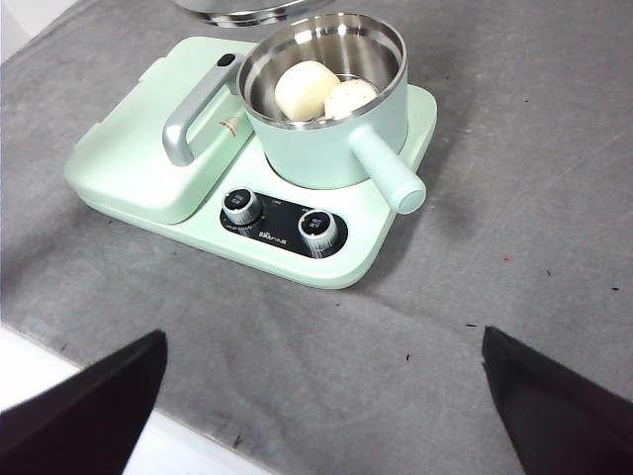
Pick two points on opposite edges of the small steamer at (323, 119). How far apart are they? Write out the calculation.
Physical size ≈ 14.1 cm
Edges: (254, 129), (406, 108)
Size in pixels = √((406 − 254)² + (129 − 108)²) = 153 px
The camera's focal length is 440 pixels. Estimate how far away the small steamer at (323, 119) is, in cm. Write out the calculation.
Distance = focal length × physical size / size in pixels = 440 × 14.1 / 153 = 40.5 cm
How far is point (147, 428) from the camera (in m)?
0.395
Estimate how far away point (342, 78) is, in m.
0.465
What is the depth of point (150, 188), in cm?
43.8
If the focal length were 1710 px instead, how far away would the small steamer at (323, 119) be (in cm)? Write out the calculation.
Distance = focal length × physical size / size in pixels = 1710 × 14.1 / 153 = 157.6 cm
